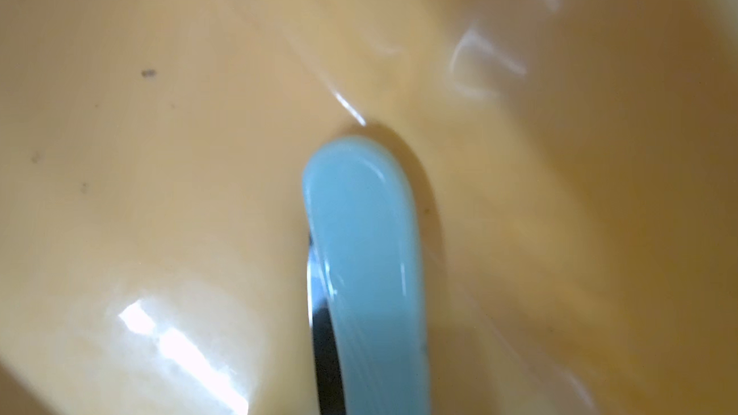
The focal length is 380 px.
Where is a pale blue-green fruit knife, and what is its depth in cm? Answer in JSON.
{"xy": [364, 272], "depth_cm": 7.9}
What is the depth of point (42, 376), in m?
0.094
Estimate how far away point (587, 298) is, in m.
0.090
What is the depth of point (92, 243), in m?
0.088
